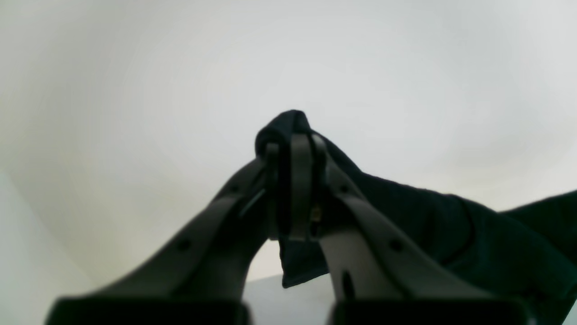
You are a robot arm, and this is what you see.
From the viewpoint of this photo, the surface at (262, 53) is 42.3 cm away.
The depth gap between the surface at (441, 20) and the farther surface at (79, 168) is 6.9 cm.
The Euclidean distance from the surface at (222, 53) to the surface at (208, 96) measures 8.0 cm.
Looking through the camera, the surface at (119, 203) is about 51.9 cm away.
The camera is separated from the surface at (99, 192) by 50.8 cm.
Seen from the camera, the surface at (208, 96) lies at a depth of 44.7 cm.
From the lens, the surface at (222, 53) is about 42.3 cm away.
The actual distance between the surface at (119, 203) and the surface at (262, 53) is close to 43.1 cm.
